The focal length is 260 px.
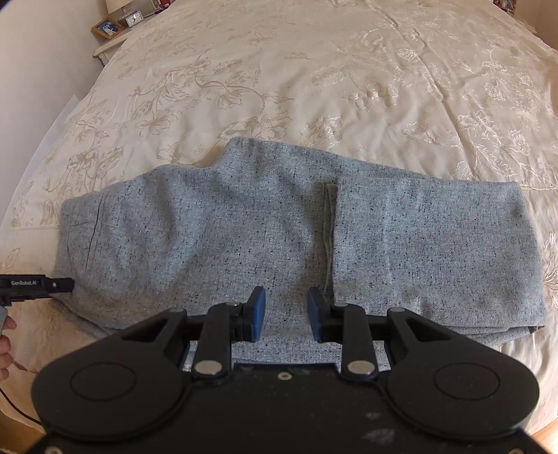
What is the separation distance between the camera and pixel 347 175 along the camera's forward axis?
0.25 m

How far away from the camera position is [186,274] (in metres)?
0.24

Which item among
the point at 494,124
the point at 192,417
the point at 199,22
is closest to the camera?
the point at 192,417

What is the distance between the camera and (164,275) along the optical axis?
0.24 m

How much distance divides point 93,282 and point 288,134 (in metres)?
0.30

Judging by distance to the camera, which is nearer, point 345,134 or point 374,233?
point 374,233

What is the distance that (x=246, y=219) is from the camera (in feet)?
0.86

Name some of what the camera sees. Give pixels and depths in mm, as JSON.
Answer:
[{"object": "cream embroidered bedspread", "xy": [314, 87], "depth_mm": 347}]

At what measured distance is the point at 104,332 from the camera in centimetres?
22.9

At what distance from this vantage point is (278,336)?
0.687ft

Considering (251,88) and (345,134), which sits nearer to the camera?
(345,134)

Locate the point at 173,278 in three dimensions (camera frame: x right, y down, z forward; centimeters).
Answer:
(-11.5, 4.7, 24.3)

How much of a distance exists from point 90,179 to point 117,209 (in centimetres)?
15.9

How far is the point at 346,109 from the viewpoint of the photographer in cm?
32.1

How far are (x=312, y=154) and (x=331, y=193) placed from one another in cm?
5.0

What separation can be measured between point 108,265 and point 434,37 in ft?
2.49

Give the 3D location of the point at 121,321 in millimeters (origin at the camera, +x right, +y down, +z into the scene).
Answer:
(-173, 93, 221)

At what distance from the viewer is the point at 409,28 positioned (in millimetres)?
433
